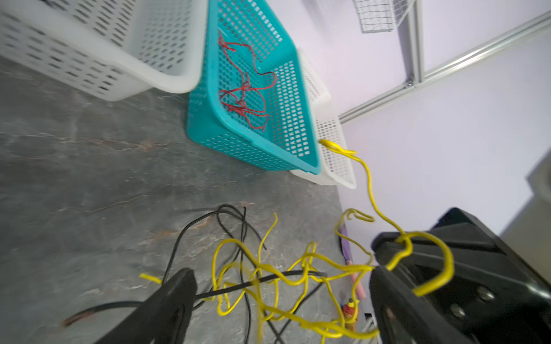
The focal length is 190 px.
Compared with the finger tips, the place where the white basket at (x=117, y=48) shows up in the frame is higher.
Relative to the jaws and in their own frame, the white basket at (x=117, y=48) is 10.7cm left, 9.8cm up and 9.1cm forward.
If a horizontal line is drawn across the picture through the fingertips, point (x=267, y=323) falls below it.
